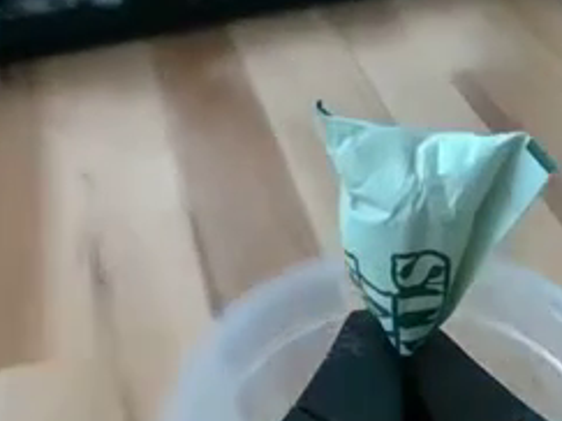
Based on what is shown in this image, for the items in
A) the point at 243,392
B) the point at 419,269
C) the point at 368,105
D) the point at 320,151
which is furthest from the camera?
the point at 368,105

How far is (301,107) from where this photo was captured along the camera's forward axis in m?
0.347

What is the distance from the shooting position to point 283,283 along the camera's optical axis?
190 millimetres

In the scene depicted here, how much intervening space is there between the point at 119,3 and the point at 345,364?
347mm

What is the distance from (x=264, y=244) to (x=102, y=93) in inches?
5.44

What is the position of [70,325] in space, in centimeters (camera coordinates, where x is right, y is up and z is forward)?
(-7.1, -3.9, 25.9)

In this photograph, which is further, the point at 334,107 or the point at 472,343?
the point at 334,107

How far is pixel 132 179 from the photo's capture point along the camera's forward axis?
0.317 m

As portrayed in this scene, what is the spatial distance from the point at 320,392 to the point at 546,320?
0.115m

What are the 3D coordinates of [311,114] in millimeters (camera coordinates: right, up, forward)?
(14, 43, 341)

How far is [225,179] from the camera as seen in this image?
31.1cm

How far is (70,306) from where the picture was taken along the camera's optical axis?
266 mm

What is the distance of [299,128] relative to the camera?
1.095ft

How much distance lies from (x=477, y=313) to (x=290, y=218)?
0.373 ft

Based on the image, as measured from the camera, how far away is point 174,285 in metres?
0.269

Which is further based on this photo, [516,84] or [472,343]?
[516,84]

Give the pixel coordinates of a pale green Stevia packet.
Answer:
[424, 202]

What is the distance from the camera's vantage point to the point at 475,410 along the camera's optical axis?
74 millimetres
